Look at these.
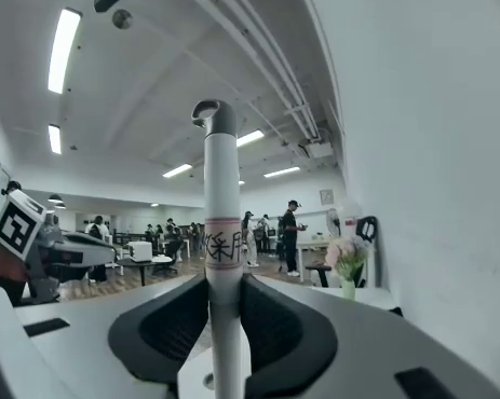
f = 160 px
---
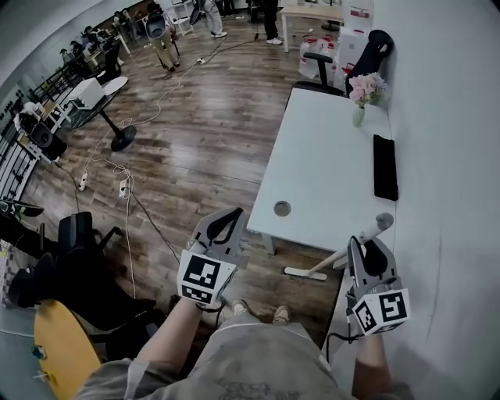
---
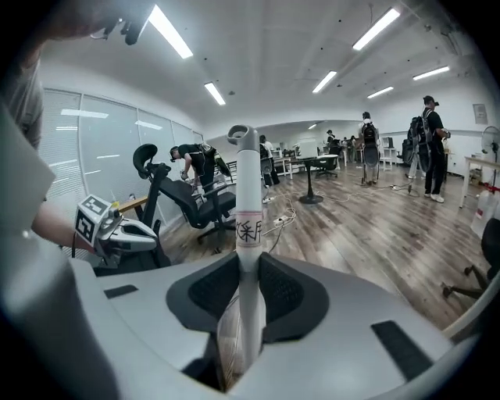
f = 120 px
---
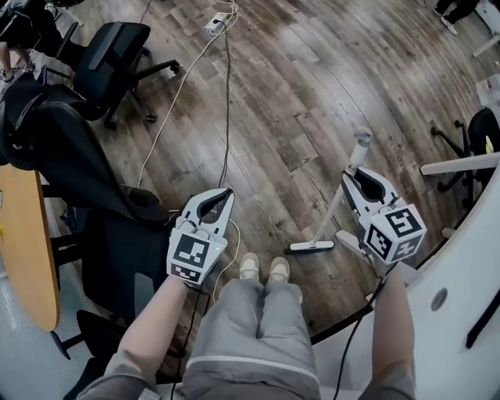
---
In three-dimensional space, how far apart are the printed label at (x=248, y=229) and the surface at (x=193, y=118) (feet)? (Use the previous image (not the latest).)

I'd say 17 ft.

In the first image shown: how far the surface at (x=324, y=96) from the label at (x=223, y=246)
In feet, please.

My estimate is 10 ft.

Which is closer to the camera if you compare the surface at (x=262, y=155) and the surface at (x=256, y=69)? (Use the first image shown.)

The surface at (x=256, y=69) is nearer.

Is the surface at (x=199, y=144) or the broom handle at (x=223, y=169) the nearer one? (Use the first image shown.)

That would be the broom handle at (x=223, y=169).

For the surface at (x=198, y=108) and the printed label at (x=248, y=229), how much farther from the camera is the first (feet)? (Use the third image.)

The surface at (x=198, y=108) sits 12 ft further back.

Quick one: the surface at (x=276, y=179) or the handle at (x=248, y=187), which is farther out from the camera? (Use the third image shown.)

The surface at (x=276, y=179), it's more distant.

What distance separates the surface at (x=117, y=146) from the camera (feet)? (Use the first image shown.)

Looks like 13 ft.

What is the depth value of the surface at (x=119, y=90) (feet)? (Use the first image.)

Roughly 7 ft.

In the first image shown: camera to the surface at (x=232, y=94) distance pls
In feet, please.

9 ft.

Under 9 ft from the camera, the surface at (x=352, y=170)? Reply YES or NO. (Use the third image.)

NO

